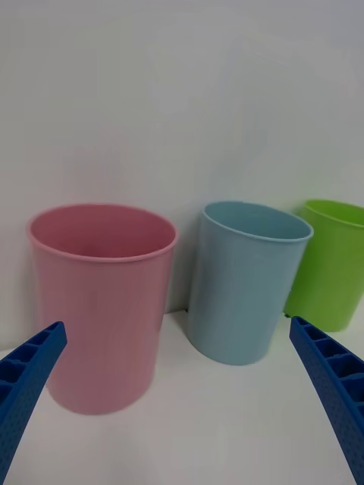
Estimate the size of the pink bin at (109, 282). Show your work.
Real span ≈ 26.2 cm
Opposite edges: (98, 204), (125, 405)
Apparent span = √((125 - 98)² + (405 - 204)²) = 203 px
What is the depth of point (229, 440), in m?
0.35
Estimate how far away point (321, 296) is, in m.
0.55
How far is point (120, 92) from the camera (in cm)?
37.2
